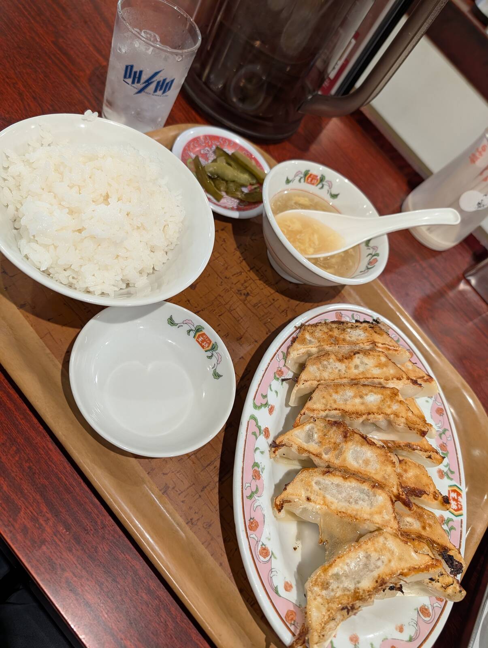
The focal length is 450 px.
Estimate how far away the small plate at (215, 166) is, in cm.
37.8
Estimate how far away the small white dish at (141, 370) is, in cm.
27.0
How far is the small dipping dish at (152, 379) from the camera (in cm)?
27.0
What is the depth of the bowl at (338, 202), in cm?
36.9
